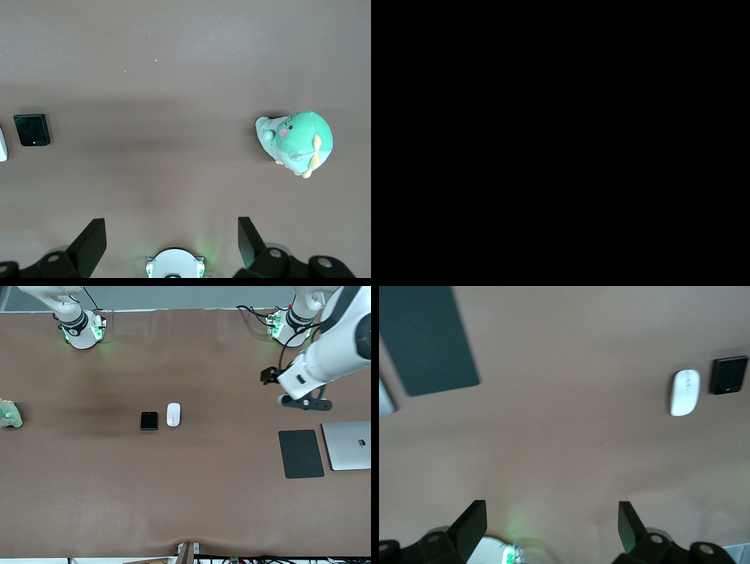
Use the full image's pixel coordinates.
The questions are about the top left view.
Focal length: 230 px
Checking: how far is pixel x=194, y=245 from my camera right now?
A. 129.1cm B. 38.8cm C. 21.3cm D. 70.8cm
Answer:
D
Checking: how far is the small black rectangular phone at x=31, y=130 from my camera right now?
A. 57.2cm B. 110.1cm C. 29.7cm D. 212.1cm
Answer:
A
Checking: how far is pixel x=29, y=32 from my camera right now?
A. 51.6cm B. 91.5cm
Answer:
A
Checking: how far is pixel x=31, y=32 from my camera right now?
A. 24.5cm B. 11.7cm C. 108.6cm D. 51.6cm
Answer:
D
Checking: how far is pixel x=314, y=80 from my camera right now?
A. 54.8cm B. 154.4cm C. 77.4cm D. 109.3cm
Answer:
A
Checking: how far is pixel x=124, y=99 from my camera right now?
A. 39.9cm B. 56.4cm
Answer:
B
